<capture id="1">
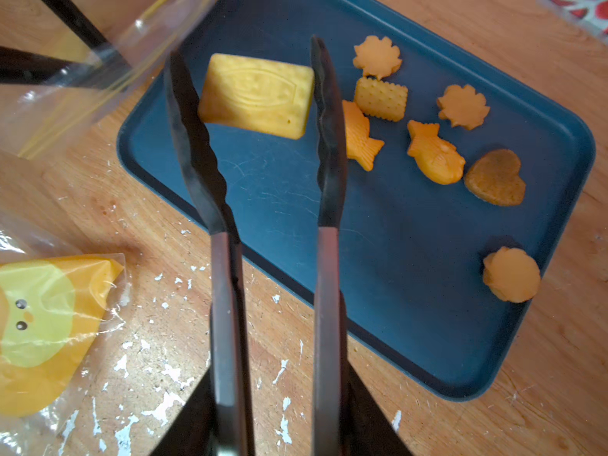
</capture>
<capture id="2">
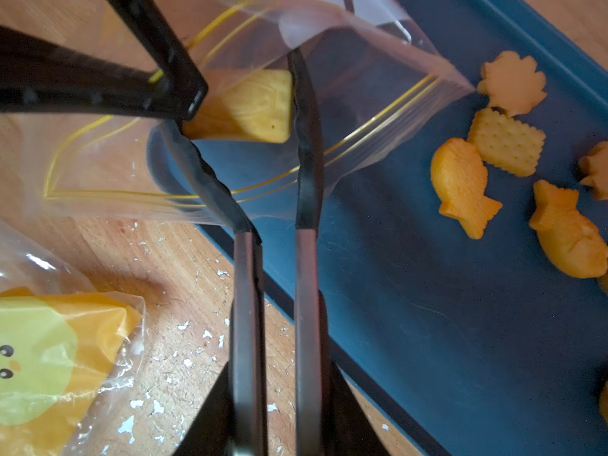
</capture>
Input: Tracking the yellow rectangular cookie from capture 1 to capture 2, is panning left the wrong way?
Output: Yes
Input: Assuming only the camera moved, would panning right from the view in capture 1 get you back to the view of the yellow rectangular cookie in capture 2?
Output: No
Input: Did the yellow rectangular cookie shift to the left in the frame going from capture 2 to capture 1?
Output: Yes
